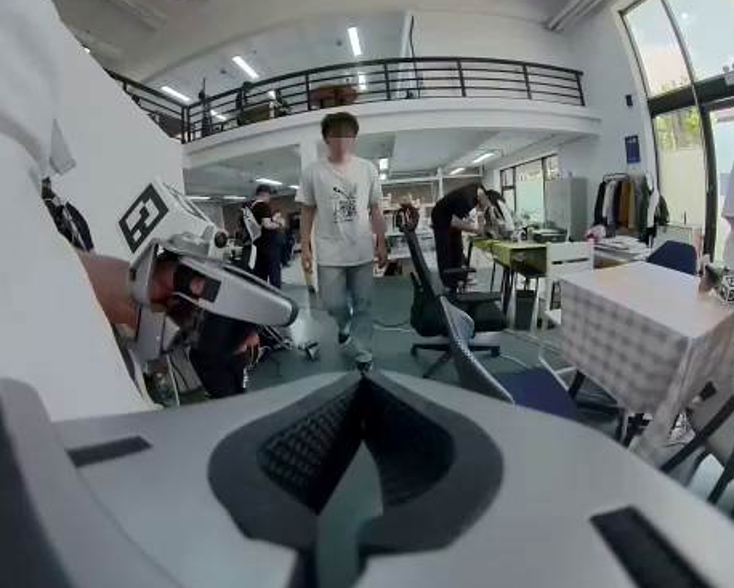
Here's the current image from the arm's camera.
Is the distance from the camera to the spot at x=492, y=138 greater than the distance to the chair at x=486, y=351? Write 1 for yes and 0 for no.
1
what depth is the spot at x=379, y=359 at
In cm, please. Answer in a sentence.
The spot at x=379, y=359 sits about 194cm away.
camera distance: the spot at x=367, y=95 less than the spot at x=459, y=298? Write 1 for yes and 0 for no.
0
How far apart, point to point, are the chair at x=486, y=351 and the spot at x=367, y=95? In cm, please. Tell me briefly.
439cm or so.
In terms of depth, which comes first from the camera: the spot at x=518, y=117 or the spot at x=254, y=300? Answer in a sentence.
That's the spot at x=254, y=300.
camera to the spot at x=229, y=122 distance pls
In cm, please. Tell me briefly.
About 363cm from the camera.
